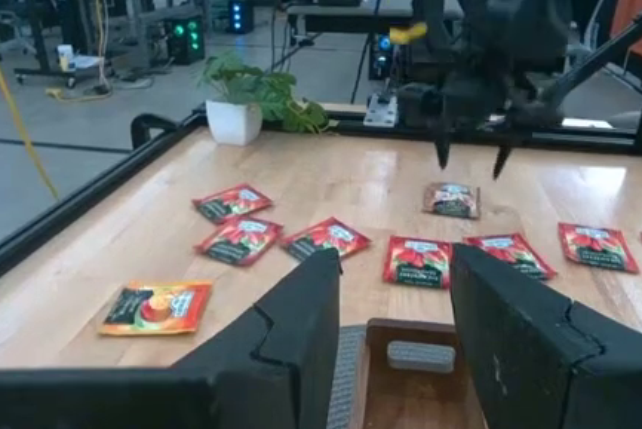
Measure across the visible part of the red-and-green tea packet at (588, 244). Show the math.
True size ~ 6.7 cm
Edge pixels: (561, 240), (628, 252)
Size in pixels = sqrt((628 - 561)**2 + (252 - 240)**2) = 68 px
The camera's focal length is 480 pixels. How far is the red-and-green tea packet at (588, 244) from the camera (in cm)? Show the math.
Depth = focal length * true size / size in pixels = 480 * 6.7 / 68 = 47.3 cm
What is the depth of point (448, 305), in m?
0.413
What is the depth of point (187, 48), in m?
5.211
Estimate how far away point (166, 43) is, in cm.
514.8
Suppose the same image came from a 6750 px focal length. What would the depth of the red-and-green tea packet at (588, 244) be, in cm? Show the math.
Depth = focal length * true size / size in pixels = 6750 * 6.7 / 68 = 665.1 cm
